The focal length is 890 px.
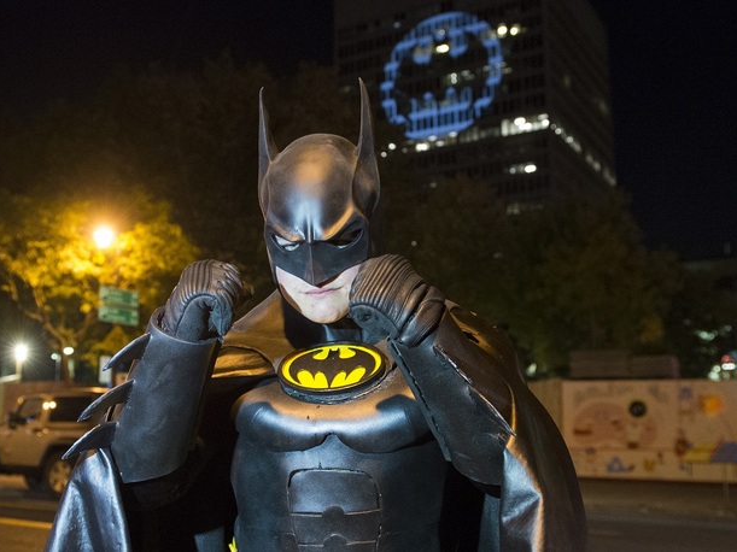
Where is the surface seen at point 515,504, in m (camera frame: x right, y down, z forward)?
(0.37, 0.58, 2.25)

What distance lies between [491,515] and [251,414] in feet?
2.62

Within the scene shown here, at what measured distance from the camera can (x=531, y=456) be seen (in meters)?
2.27

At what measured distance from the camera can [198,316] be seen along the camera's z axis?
2.25 m

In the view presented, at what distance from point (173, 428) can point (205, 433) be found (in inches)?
14.6

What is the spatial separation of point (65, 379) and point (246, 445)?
1990cm

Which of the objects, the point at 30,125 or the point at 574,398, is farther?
the point at 30,125

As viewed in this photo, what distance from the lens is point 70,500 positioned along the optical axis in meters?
2.48

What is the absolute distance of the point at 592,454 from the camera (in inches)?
683

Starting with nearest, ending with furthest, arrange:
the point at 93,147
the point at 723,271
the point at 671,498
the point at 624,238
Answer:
the point at 671,498
the point at 93,147
the point at 624,238
the point at 723,271

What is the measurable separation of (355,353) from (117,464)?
75 cm

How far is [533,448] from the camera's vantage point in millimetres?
2295

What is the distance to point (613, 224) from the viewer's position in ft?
110

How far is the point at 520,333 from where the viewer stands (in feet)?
114

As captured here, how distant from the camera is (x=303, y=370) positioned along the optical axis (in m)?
2.65

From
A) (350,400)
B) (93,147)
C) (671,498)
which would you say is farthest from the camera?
(93,147)

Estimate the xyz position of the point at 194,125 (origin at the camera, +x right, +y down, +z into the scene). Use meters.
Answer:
(-4.46, -3.85, 22.74)

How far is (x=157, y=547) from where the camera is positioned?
2.73 m

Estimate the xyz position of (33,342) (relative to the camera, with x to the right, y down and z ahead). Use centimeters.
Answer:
(-1251, 250, 3307)

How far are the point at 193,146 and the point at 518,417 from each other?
2126 cm

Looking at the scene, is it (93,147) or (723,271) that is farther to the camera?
(723,271)

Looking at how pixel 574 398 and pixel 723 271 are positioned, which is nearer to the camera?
pixel 574 398

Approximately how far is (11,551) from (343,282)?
346 inches
